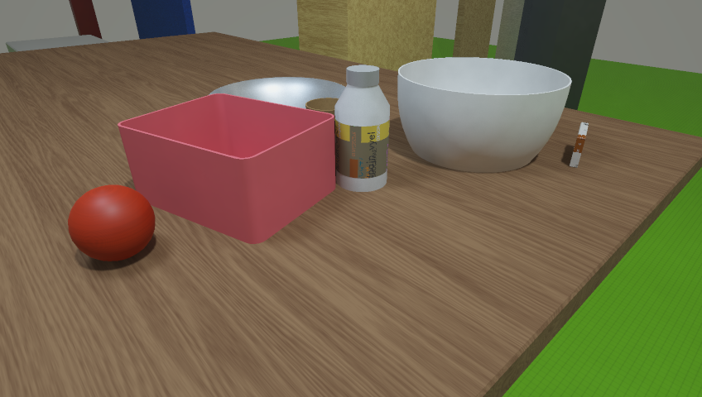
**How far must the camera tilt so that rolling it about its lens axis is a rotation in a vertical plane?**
29°

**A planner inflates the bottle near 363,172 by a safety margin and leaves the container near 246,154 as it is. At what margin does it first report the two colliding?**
0.4 centimetres

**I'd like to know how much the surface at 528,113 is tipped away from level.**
87°

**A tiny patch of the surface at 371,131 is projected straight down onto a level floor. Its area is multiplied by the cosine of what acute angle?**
90°

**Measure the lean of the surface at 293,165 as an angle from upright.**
0°

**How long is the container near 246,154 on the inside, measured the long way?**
15.3 centimetres

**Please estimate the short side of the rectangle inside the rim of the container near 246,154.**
12.0 centimetres

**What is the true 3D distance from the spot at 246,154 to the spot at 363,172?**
15.1 centimetres

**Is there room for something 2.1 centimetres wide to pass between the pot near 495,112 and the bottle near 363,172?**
Yes

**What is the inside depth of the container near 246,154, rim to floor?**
7.2 centimetres

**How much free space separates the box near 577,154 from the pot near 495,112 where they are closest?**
2.4 centimetres

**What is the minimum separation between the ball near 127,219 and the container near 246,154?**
3.2 centimetres

